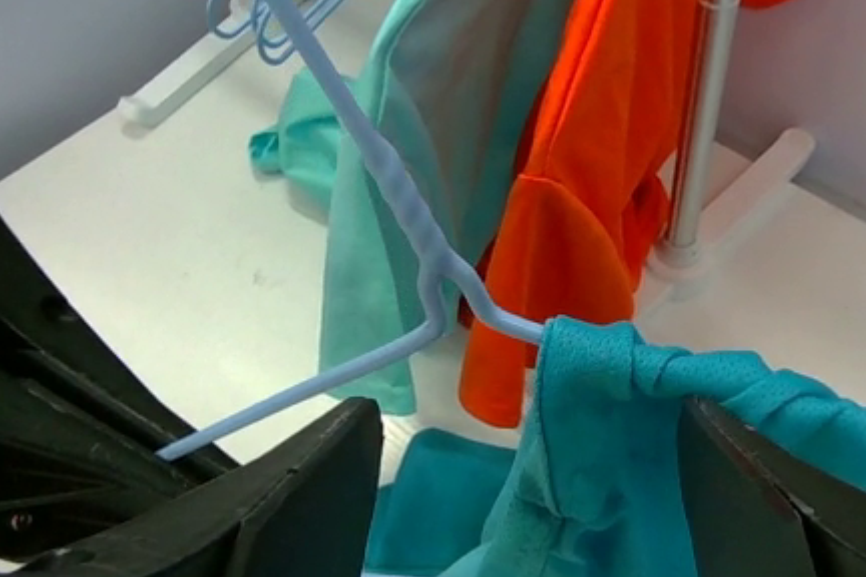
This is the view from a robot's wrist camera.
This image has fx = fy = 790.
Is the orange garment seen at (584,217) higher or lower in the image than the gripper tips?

higher

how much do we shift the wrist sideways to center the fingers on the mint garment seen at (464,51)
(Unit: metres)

0.035 left

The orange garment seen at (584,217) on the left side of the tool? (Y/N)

N

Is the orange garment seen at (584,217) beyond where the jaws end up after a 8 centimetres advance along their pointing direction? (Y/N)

Y

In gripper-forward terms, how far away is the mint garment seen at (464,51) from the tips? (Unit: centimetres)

28.7

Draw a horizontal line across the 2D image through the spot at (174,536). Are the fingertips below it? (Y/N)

N

